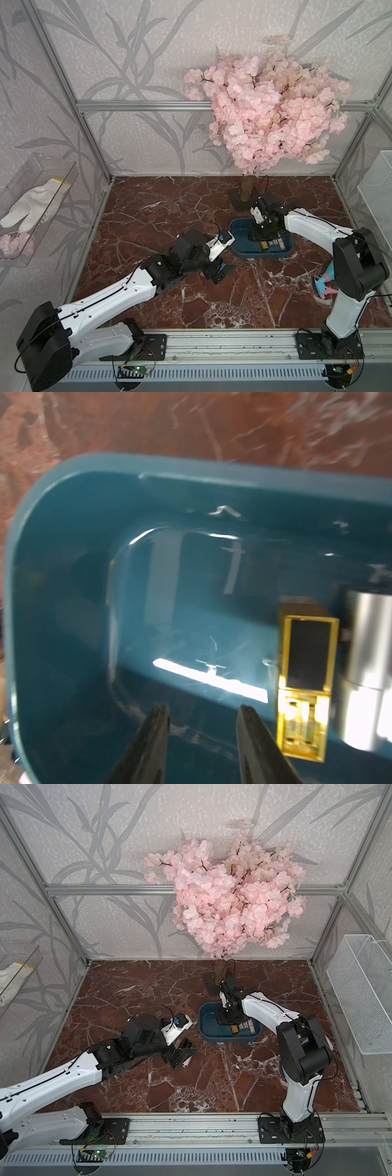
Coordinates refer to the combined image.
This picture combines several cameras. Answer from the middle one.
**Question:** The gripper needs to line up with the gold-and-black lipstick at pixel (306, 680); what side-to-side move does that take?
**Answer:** Right: 5.3 centimeters.

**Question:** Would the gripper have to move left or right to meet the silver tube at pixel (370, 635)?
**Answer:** Right.

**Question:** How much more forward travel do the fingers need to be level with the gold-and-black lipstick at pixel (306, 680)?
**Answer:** Approximately 1.8 centimeters.

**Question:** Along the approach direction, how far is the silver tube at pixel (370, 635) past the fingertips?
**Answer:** Approximately 2.1 centimeters.

